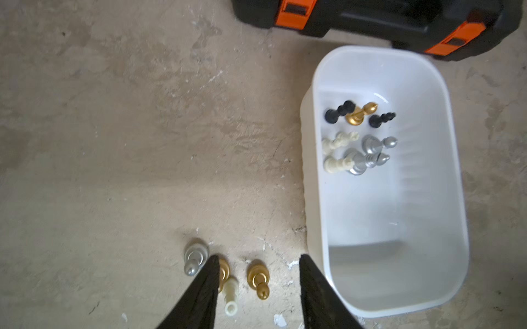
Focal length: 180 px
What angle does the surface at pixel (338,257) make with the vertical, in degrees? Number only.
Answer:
79
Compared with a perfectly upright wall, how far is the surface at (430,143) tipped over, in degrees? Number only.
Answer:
6
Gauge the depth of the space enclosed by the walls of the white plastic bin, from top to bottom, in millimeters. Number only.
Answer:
64
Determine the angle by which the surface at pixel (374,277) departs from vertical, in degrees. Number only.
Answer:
8
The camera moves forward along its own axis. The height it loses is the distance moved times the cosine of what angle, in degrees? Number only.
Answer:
12
